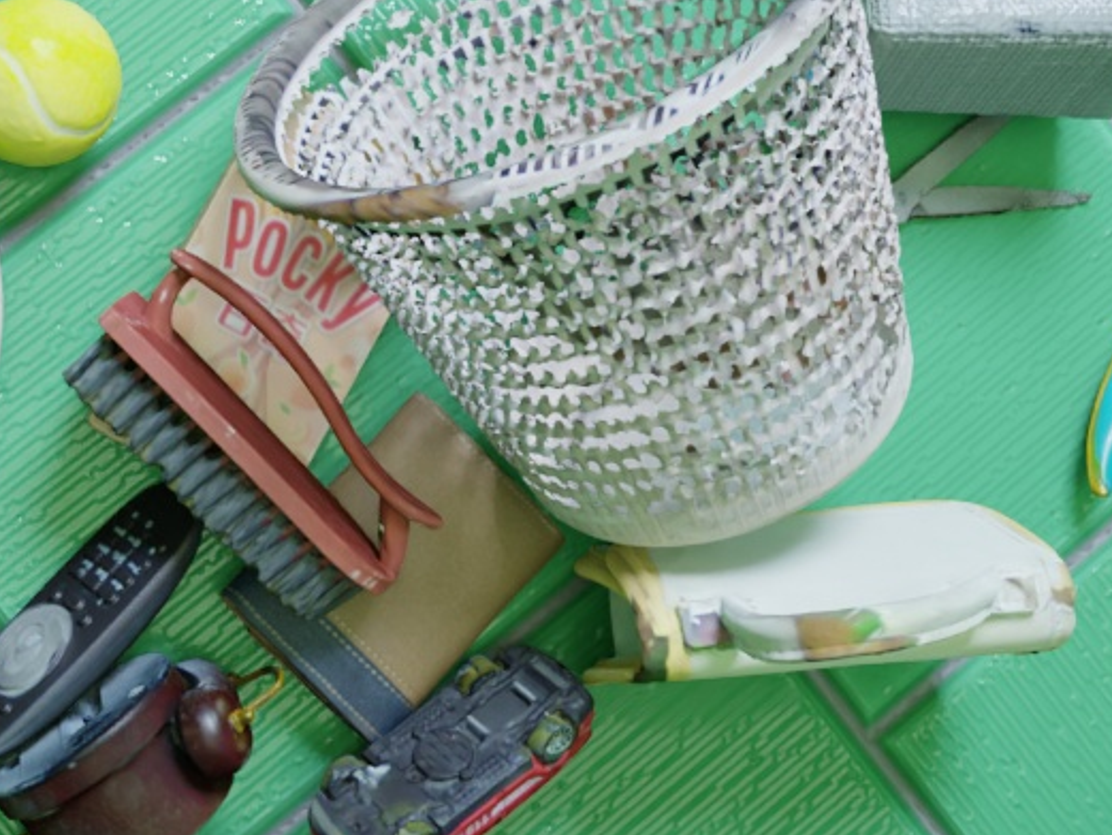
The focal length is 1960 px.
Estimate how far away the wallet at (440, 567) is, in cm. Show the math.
Opposite edges: (498, 465), (294, 674)
True size across the view ≈ 11.5 cm
Size in the image = √((498 − 294)² + (674 − 465)²) = 292 px
Distance from the camera = focal length × true size / size in the image = 1960 × 11.5 / 292 = 77.2 cm
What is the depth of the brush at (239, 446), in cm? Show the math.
Opposite edges: (114, 302), (398, 578)
True size across the view ≈ 14.6 cm
Size in the image = √((398 − 114)² + (578 − 302)²) = 396 px
Distance from the camera = focal length × true size / size in the image = 1960 × 14.6 / 396 = 72.3 cm
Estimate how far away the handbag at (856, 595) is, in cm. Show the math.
Opposite edges: (612, 610), (1071, 572)
True size across the view ≈ 16.8 cm
Size in the image = √((1071 − 612)² + (610 − 572)²) = 461 px
Distance from the camera = focal length × true size / size in the image = 1960 × 16.8 / 461 = 71.4 cm
